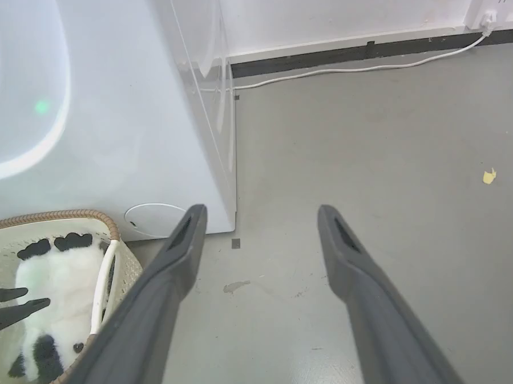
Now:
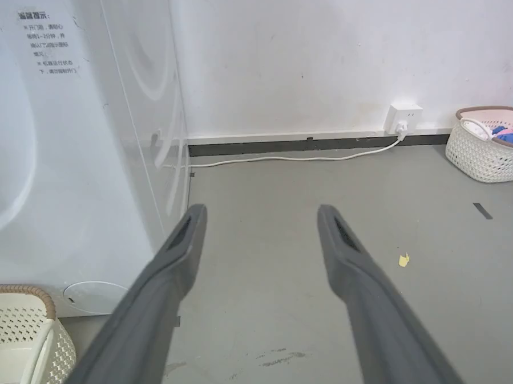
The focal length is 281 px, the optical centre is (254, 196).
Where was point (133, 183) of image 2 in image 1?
[182, 79]
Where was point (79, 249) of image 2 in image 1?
[133, 167]
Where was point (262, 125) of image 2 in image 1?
[313, 30]
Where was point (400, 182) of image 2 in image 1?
[484, 88]
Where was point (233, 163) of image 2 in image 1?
[280, 81]
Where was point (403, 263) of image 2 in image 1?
[488, 180]
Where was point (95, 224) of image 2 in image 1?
[146, 136]
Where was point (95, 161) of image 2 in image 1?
[136, 50]
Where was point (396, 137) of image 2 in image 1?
[480, 32]
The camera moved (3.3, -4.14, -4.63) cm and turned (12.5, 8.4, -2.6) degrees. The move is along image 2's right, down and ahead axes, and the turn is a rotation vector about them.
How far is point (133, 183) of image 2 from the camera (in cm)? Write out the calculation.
Same point in image 1: (182, 79)
Lens distortion: small
Corrected for the turn = (182, 79) rotated by (-12.5, -8.4, 2.6) degrees = (146, 138)
Shift in y = 138 - 183 = -45 px
Pixels from centre = 138 - 196 = -58 px
Depth = (focal length * move down - pixels from centre * move ahead) / shift = (281 * (-4.14) - (-58) * (-4.63)) / (-45) = (-1163.34 - 268.54) / (-45) = -1431.88 / (-45) = 31.8 cm
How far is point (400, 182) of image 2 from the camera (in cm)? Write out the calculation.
Same point in image 1: (484, 88)
Lens distortion: too large to triangulate
Depth ≈ 84.7 cm
